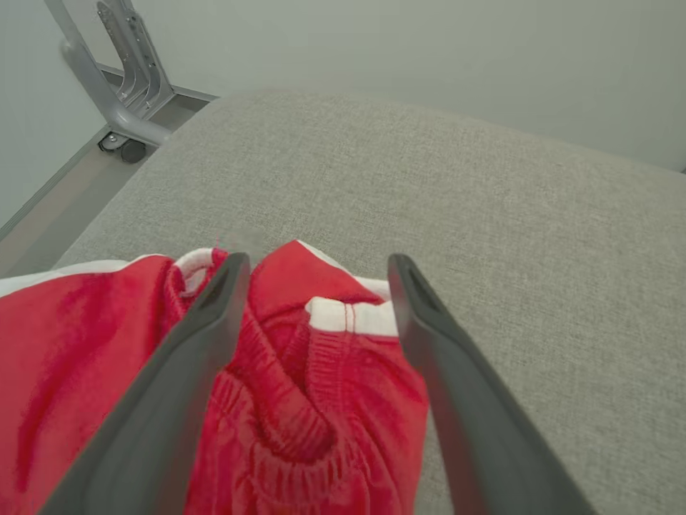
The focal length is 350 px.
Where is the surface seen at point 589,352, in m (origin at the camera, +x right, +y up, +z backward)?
(0.120, -0.047, -0.181)

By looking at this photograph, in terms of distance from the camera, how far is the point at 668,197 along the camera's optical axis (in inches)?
9.71

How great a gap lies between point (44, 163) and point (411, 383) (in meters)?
0.765

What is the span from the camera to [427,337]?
87mm

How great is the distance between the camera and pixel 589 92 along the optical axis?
0.484 m

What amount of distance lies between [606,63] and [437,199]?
0.402 meters

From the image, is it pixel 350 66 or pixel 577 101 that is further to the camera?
pixel 350 66

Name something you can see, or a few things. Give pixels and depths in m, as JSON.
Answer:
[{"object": "garment", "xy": [294, 385], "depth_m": 0.129}]

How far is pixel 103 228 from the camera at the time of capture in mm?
234

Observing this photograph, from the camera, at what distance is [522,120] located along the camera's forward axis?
54.8cm

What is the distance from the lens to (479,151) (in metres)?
0.263

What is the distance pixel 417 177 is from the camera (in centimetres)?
24.3

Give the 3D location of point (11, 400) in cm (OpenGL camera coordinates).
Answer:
(-14.2, -6.2, -13.2)

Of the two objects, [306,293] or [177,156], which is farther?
[177,156]

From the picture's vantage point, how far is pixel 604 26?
0.417m

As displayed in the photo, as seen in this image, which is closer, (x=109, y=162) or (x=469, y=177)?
(x=469, y=177)

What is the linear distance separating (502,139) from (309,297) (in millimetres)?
213

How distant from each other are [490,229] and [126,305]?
0.207 metres
